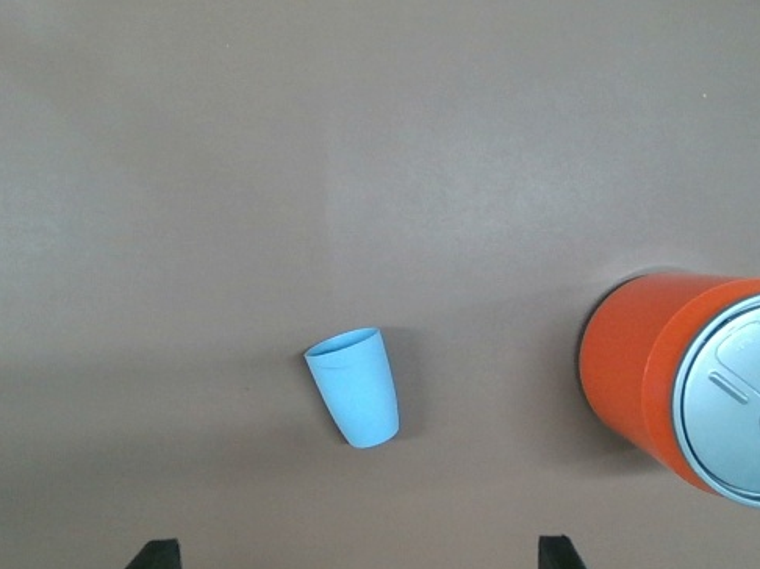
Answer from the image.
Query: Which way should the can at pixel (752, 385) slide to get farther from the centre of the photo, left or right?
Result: right
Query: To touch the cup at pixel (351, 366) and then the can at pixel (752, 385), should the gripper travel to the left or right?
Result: right
